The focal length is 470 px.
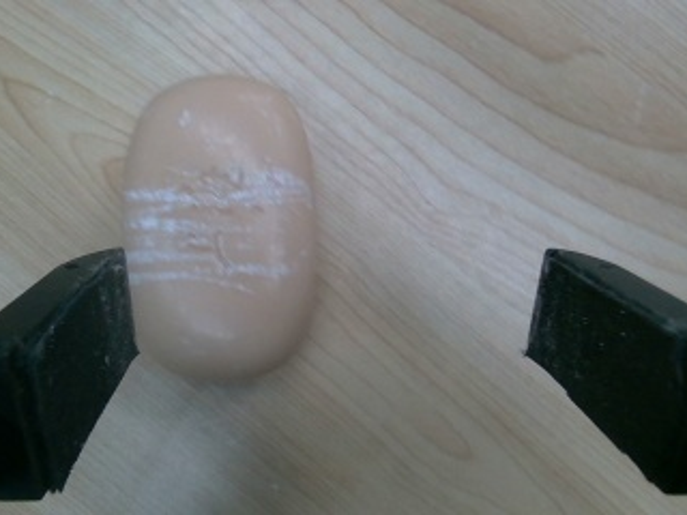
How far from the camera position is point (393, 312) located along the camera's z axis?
0.155 metres

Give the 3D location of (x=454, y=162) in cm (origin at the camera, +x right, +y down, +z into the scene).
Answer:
(3.6, -3.1, 15.7)

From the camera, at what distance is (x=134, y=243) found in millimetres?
128

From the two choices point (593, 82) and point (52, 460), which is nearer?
point (52, 460)

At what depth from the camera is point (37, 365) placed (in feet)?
0.196

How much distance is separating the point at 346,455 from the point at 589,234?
10.7cm

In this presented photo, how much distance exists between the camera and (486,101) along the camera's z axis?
158mm

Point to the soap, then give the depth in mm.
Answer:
(220, 226), 126 mm

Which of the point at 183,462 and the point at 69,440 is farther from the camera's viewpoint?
the point at 183,462

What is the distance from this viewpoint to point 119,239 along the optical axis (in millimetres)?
151

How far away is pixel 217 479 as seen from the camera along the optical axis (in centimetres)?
15.1

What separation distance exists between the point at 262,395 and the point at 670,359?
115 mm

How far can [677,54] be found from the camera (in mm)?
161

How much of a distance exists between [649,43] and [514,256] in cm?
8.3

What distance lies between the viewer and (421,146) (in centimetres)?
15.6

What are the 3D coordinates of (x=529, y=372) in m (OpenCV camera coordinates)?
(0.060, 0.037, 0.156)

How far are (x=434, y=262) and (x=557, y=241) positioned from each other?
4.0 centimetres

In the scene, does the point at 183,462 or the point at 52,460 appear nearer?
the point at 52,460
